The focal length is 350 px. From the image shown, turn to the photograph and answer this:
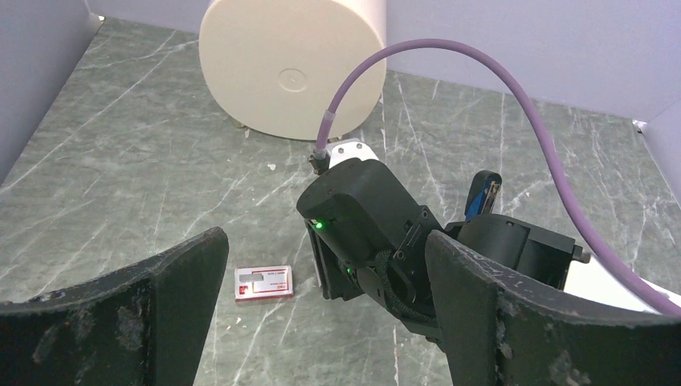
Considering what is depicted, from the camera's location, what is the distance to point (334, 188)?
22.8 cm

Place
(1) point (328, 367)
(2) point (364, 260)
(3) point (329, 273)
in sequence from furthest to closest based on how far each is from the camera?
1. (1) point (328, 367)
2. (3) point (329, 273)
3. (2) point (364, 260)

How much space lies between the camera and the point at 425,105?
0.662m

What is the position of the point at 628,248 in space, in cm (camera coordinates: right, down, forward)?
(49.7, 9.1, 59.0)

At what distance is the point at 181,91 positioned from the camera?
55.7 cm

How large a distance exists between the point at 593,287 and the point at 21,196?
58.3 cm

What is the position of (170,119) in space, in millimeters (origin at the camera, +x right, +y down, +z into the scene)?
(-258, -115, 526)

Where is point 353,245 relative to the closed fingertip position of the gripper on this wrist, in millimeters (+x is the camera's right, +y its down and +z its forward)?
(16, 17, 85)

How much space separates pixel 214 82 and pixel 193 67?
182mm

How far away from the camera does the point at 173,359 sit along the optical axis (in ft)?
0.330

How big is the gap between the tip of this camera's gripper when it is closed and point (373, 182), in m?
0.078

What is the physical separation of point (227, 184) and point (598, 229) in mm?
623

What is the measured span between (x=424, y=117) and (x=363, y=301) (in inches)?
14.41

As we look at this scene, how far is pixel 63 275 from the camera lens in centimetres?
39.0

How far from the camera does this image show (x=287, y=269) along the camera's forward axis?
16.95 inches

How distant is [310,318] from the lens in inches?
16.69

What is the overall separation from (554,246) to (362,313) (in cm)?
28.5

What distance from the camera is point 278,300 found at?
0.426m

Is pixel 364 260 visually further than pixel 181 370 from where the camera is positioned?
Yes

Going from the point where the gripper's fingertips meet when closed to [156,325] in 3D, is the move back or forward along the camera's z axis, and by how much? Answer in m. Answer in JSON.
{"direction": "back", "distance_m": 0.058}

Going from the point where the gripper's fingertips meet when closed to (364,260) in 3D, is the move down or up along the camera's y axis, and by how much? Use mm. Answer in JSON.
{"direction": "down", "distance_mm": 28}

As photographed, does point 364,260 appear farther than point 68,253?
No

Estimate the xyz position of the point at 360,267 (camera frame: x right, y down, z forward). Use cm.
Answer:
(1.5, 5.2, 25.2)

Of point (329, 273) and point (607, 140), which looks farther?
point (607, 140)

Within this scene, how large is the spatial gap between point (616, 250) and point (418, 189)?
35.8 centimetres

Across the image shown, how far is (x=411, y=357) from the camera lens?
42.5 cm

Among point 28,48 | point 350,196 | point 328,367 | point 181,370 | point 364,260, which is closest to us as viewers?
point 181,370
